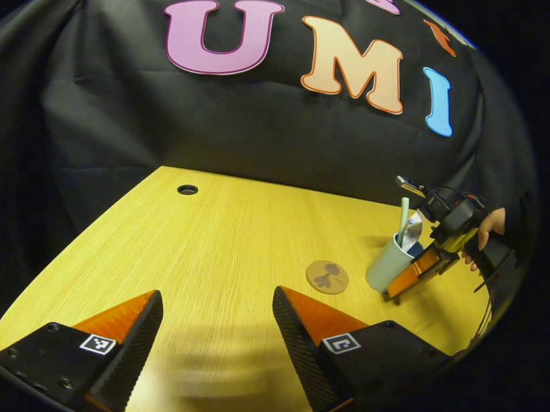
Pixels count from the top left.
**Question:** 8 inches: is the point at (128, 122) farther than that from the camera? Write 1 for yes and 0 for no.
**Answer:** 1

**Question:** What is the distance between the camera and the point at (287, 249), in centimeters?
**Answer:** 39.5 centimeters, roughly.

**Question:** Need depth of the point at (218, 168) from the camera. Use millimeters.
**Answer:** It's roughly 602 millimeters from the lens.

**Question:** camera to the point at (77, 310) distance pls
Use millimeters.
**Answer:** It's roughly 144 millimeters from the lens.

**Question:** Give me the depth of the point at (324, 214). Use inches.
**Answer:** I'd say 22.0 inches.

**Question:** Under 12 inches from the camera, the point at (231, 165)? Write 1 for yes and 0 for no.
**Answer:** 0

